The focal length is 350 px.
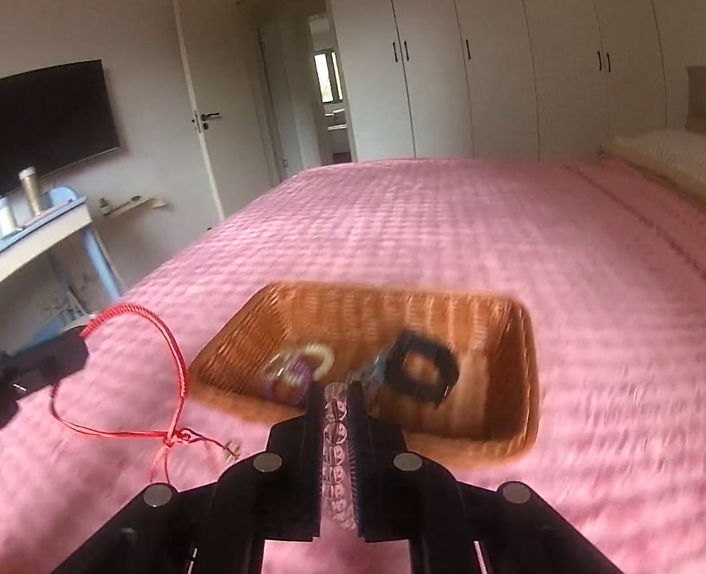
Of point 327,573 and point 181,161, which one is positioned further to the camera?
point 181,161

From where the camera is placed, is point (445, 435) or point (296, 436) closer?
point (296, 436)

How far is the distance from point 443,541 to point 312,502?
0.098 feet

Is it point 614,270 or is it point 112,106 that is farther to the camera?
point 112,106

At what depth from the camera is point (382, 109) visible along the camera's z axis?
6.204ft

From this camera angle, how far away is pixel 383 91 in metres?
1.833

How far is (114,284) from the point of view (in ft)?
3.646

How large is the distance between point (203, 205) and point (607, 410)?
236.7 cm

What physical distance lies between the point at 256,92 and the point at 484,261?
9.457 ft

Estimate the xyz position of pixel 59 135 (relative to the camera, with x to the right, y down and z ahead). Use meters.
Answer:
(-1.329, -0.733, 1.083)

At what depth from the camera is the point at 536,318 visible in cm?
38.3

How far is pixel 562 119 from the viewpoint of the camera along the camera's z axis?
5.356 feet

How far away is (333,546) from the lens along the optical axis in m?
0.194

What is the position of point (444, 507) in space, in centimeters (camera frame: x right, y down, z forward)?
(2.0, 4.7, 6.4)

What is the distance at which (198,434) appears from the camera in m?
0.291

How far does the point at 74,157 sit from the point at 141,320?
136.4 cm

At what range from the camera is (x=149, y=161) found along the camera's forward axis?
172.0 centimetres

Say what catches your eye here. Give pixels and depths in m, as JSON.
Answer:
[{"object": "pink quilted bedspread", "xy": [623, 424], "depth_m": 0.232}]
